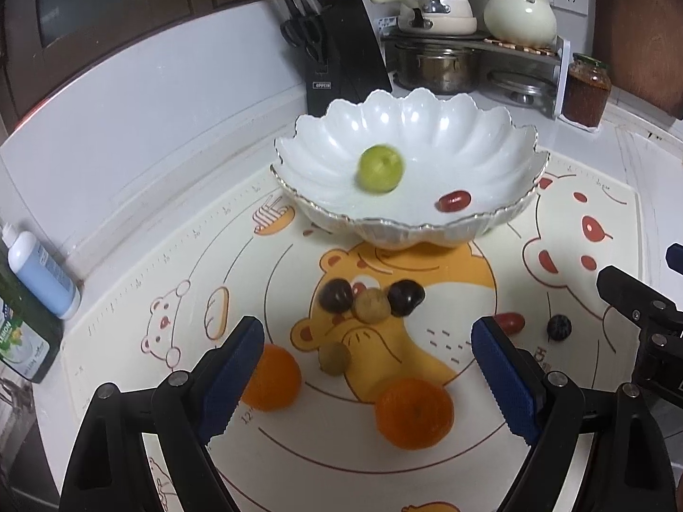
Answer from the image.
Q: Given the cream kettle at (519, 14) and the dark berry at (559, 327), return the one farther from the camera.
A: cream kettle
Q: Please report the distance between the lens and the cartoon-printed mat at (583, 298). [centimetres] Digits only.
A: 20.0
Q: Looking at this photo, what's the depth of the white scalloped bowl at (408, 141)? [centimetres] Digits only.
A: 37.7
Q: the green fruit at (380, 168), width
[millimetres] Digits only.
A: 49
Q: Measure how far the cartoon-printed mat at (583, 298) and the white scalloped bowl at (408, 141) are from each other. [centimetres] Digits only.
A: 28.9
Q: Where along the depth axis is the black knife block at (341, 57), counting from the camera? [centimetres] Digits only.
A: 39.8
